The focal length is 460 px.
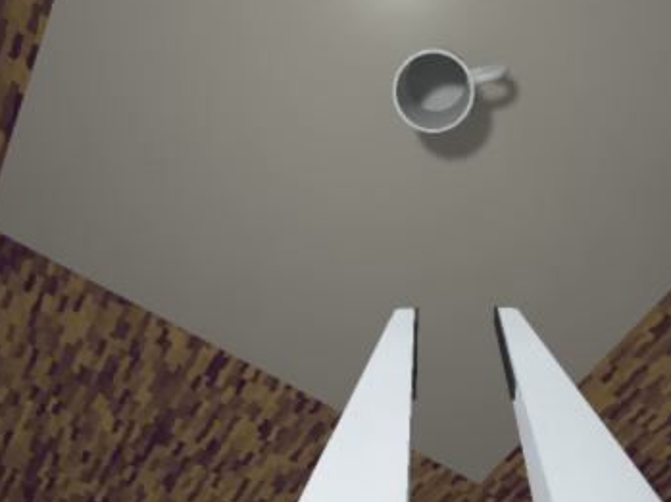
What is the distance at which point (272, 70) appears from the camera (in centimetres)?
51.5

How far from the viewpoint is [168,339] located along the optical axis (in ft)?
6.10

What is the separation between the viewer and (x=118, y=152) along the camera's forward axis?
23.72 inches

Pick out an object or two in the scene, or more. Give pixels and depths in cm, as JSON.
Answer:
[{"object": "mug", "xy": [439, 87], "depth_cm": 47.6}]

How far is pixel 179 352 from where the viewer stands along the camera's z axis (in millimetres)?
1876

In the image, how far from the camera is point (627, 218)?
492 millimetres

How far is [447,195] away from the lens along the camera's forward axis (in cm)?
53.1

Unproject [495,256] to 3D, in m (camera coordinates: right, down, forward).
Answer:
(0.199, 0.007, 0.552)

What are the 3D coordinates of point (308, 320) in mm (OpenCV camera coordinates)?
(-29, 90, 652)

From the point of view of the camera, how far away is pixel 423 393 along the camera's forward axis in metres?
0.67

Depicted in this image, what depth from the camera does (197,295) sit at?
26.45 inches
